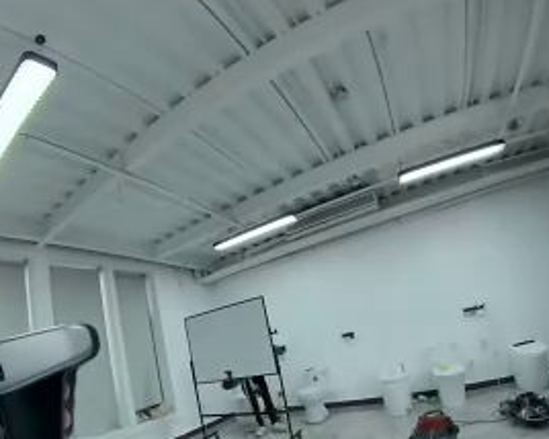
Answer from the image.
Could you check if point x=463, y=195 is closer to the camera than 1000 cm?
yep
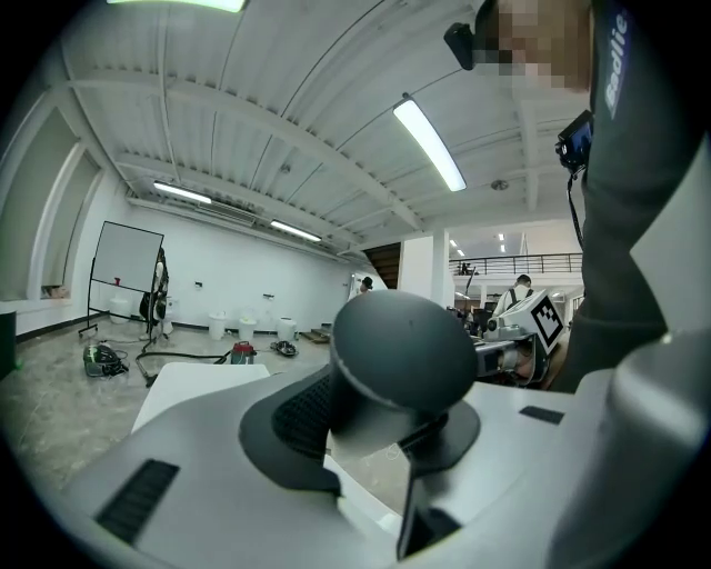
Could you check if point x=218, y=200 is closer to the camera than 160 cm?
nope
